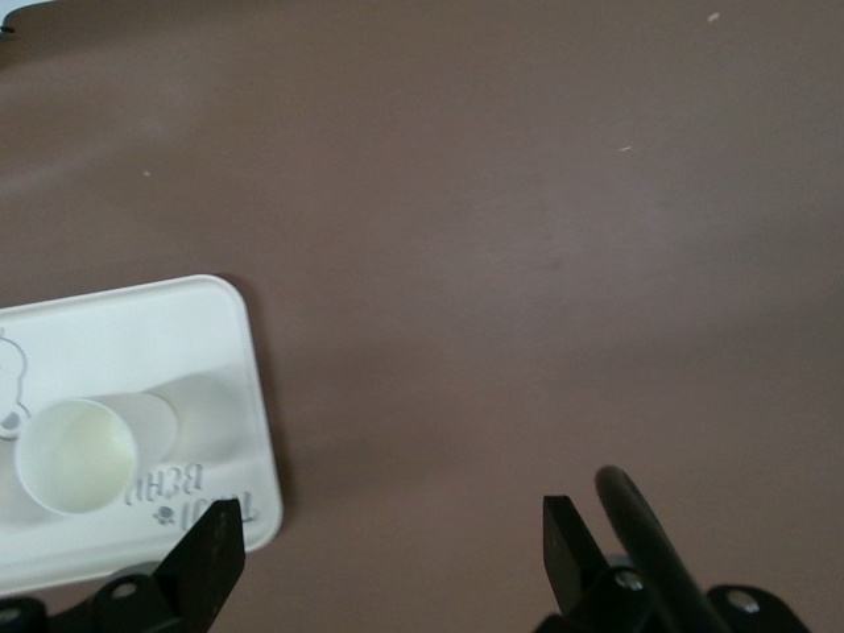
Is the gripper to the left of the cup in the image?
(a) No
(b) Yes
a
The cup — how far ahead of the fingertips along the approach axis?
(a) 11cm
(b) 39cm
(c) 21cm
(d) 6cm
c
